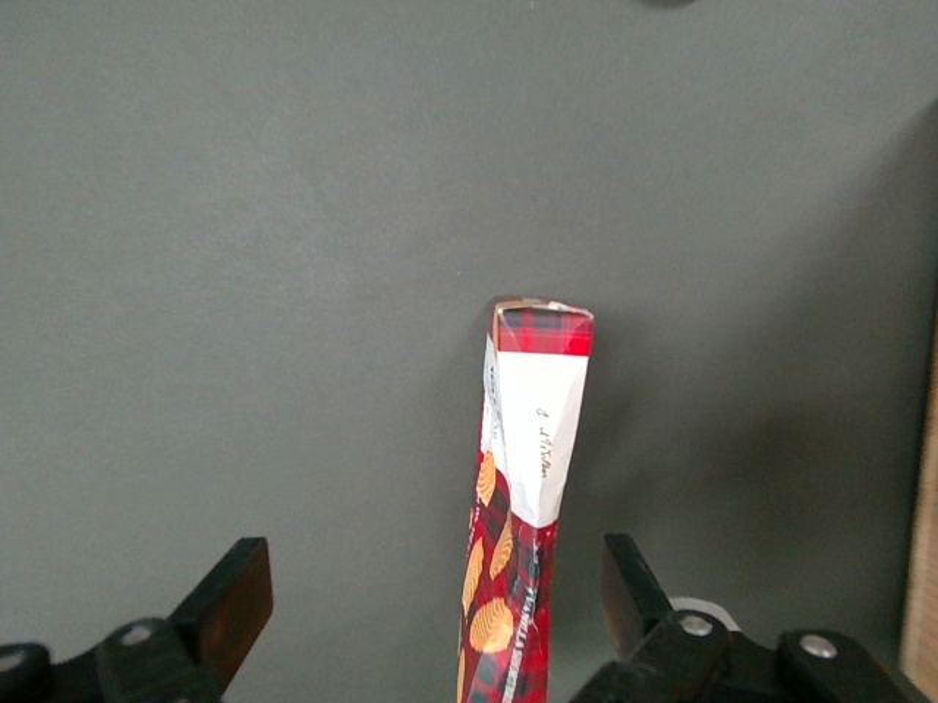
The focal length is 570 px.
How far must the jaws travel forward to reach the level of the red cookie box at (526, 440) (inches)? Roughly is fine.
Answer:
Approx. 3 in
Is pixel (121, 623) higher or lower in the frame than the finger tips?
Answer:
Lower
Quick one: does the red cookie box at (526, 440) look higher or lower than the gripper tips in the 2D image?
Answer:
Higher
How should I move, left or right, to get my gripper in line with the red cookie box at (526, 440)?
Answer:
Right
